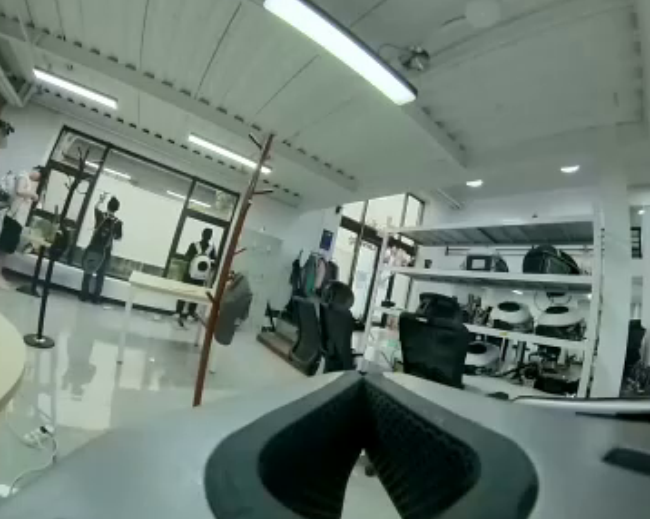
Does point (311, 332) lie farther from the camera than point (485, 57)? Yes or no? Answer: Yes
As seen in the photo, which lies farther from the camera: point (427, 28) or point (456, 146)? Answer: Point (456, 146)
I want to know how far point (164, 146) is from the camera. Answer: Approximately 4.24 m
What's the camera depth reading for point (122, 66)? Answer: Approximately 2.29 m
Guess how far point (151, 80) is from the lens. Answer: Approximately 2.50 m
